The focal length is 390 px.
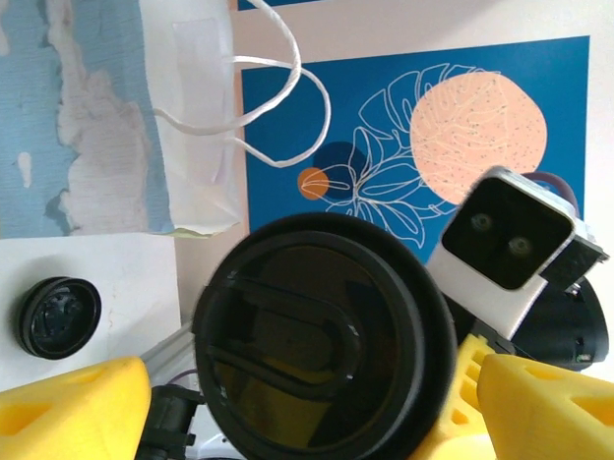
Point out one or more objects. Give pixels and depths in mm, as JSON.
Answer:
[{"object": "lid", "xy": [325, 349], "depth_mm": 113}]

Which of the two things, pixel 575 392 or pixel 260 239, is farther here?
pixel 260 239

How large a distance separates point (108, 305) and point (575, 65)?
2.772 feet

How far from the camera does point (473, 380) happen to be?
136 mm

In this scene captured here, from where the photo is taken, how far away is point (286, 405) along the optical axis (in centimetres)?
11.6

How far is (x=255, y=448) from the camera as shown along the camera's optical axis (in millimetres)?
116

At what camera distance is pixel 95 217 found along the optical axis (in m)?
0.23

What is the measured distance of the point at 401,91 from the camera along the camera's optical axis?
0.71 meters

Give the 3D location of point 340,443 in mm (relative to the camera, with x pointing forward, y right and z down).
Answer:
(109, 10, 61)

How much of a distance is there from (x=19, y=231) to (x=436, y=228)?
643mm

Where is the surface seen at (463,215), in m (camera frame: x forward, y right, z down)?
(0.173, 0.070, -0.006)

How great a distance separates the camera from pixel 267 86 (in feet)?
2.46

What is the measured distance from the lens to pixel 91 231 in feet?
0.74

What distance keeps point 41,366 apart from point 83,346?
0.147ft

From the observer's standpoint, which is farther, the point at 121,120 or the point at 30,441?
the point at 121,120

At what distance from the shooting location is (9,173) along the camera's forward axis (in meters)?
0.23

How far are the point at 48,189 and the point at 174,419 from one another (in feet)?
1.11

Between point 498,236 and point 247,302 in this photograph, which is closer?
point 247,302
